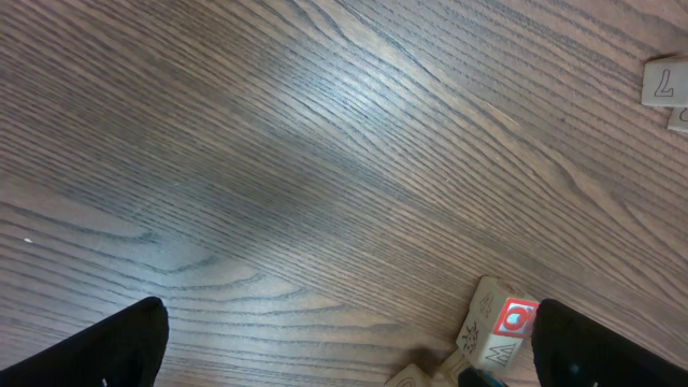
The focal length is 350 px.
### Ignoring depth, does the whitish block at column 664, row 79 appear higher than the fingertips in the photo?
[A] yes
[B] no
A

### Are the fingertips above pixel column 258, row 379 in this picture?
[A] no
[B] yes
B

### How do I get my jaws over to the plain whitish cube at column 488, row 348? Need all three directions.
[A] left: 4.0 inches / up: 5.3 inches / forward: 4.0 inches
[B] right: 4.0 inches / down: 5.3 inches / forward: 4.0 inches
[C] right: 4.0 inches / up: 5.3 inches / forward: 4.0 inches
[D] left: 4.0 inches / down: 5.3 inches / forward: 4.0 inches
B

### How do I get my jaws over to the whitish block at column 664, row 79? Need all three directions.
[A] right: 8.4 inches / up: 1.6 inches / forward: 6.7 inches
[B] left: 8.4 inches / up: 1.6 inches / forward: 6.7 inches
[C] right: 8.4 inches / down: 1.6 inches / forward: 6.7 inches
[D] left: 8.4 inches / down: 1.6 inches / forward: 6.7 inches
A

